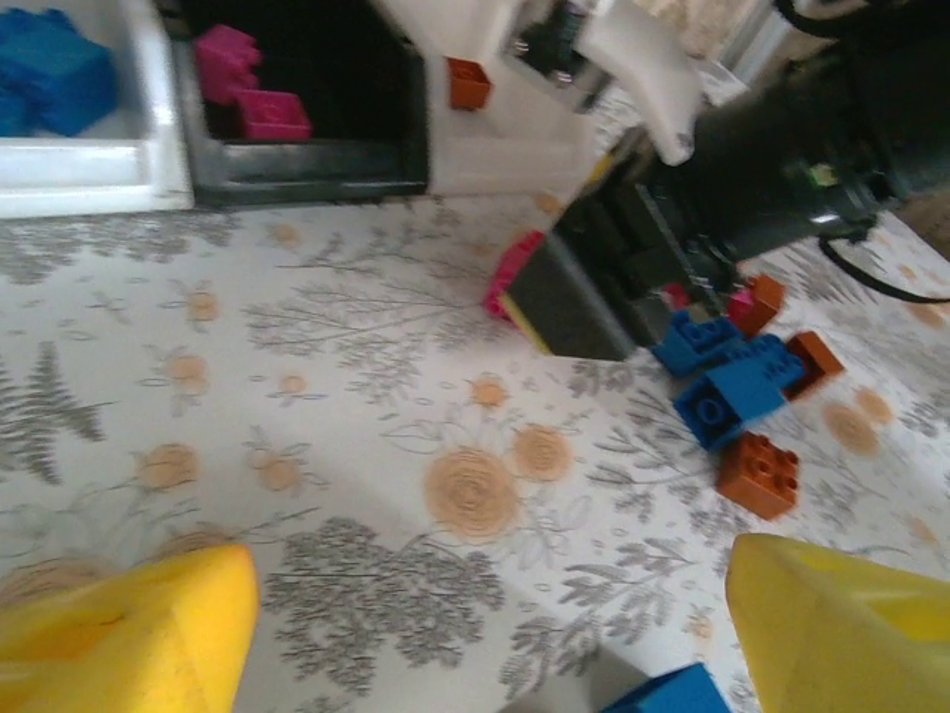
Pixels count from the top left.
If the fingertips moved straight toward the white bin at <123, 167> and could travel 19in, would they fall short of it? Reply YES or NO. NO
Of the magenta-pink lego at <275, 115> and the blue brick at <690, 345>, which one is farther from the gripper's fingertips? magenta-pink lego
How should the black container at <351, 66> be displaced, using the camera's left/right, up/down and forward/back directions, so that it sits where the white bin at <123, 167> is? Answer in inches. 2.7 to the left, 3.8 down, 4.2 back
